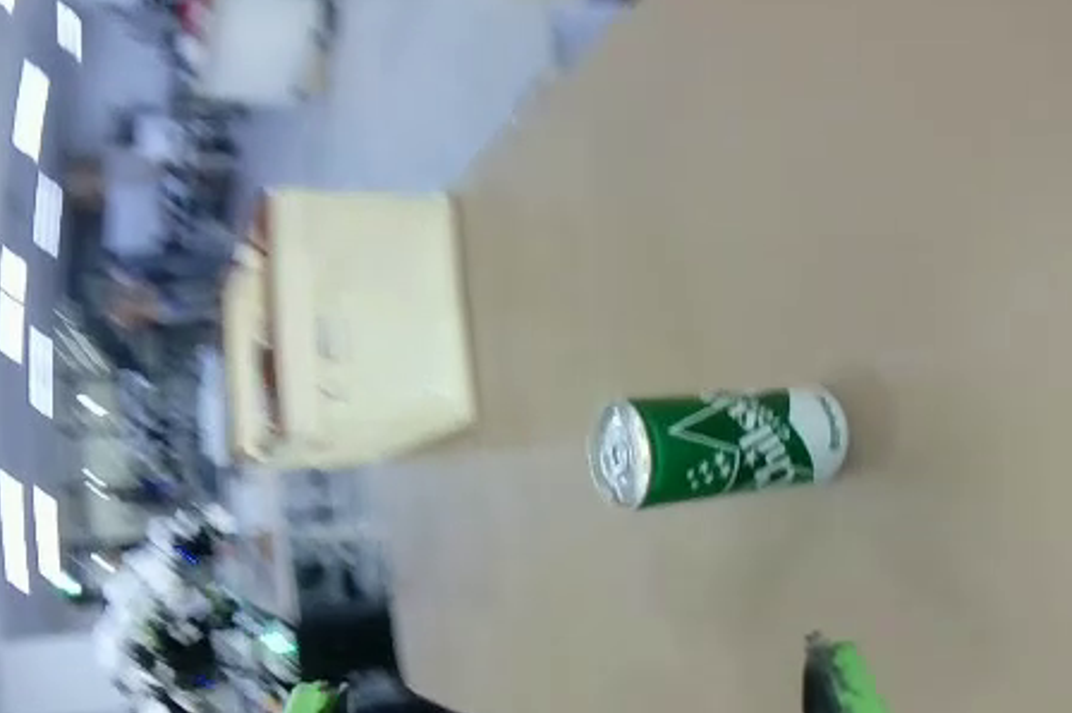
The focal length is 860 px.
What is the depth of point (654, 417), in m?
0.39
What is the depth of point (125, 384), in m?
4.58
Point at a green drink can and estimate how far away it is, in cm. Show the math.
Location: (661, 451)
Endpoints: (715, 393), (722, 493)
Span in pixels = sqrt((722 - 715)**2 + (493 - 393)**2) = 100 px
True span ~ 4.8 cm
Depth = focal length * true span / span in pixels = 860 * 4.8 / 100 = 41.3 cm
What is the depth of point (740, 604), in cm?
53.6
